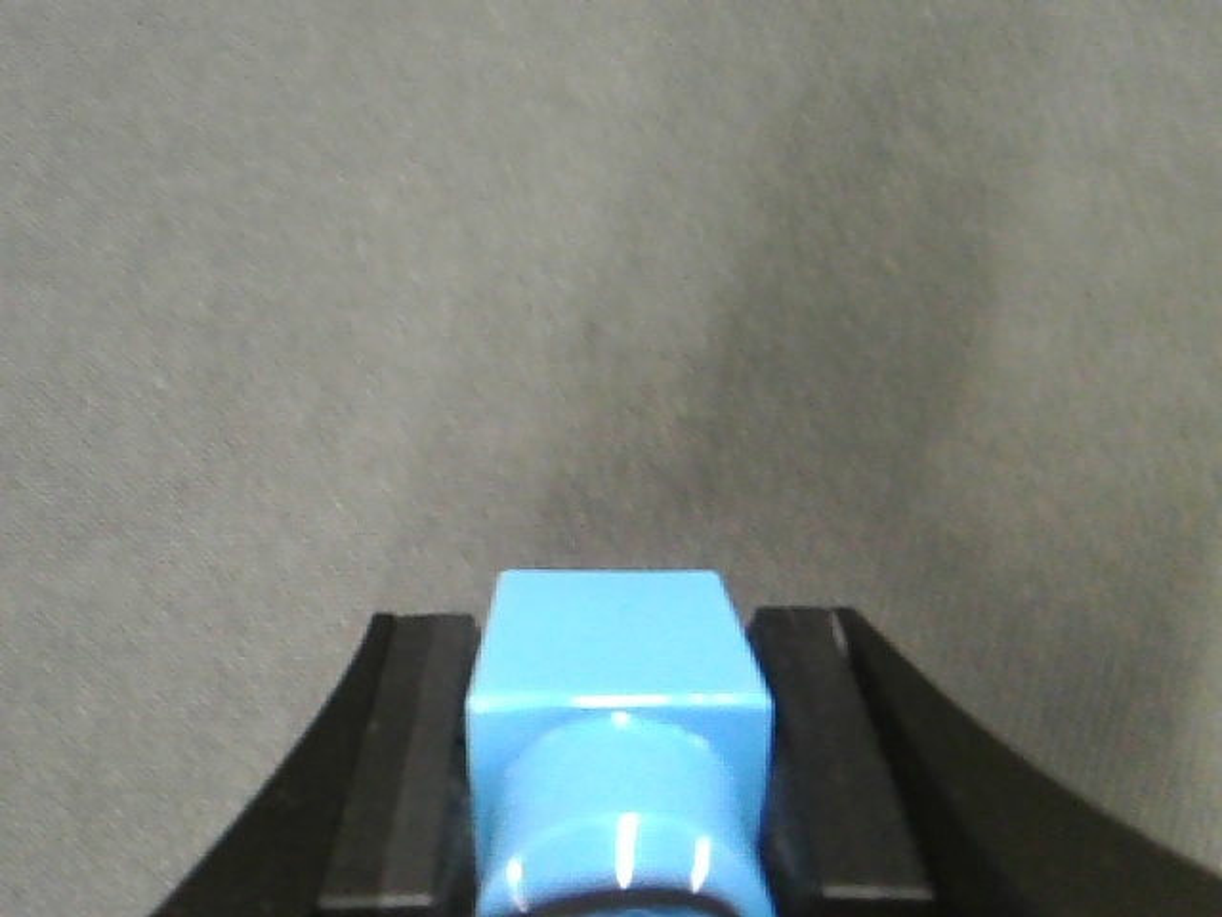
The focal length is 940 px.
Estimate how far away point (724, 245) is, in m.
0.230
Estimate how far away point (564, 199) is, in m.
0.236
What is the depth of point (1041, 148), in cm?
22.5
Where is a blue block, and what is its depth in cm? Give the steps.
Pixel: (611, 661)
Edges: (466, 743), (772, 743)
Size in the image = 772 - 466 = 306 px
Real size ~ 2.9 cm
Distance = focal length * real size / size in the image = 940 * 2.9 / 306 = 8.9 cm
